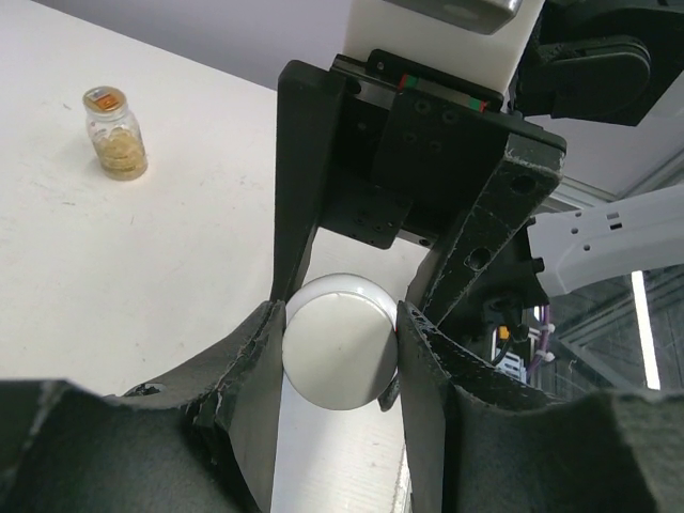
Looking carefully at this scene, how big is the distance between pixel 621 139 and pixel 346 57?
60.3 centimetres

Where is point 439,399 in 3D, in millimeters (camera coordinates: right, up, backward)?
(19, -27, -80)

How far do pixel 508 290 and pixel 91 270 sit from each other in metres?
0.40

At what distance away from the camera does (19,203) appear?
1.432ft

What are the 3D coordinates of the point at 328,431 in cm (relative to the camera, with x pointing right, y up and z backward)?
(-1.3, -16.1, -39.4)

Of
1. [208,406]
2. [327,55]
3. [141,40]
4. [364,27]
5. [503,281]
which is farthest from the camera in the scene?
[141,40]

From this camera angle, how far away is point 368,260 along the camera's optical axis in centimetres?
49.9

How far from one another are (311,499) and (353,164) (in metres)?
0.31

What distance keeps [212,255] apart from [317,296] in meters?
0.34

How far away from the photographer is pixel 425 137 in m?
0.15

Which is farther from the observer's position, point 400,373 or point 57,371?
point 57,371

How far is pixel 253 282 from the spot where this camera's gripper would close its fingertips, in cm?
31.8

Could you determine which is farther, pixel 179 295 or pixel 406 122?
pixel 179 295

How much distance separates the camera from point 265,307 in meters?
0.14

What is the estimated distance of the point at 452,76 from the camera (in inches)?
5.64

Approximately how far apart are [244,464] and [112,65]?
640 millimetres

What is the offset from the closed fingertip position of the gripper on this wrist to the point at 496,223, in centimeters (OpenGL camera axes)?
(5.5, 3.1, -0.1)

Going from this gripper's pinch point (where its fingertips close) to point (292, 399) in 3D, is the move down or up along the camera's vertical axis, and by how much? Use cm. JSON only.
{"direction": "down", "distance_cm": 11.5}

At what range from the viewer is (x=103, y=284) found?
41.4cm

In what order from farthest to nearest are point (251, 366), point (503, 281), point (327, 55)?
point (327, 55)
point (503, 281)
point (251, 366)

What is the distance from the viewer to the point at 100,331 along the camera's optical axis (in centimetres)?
39.2

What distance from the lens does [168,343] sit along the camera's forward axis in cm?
40.1

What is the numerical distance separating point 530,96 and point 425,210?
7.4cm

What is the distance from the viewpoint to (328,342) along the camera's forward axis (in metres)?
0.14

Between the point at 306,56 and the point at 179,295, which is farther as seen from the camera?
the point at 306,56

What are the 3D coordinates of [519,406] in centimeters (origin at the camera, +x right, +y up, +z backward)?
(2.6, -2.2, -6.2)

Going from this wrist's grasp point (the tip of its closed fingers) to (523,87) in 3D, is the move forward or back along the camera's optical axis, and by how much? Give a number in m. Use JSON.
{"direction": "forward", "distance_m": 0.043}
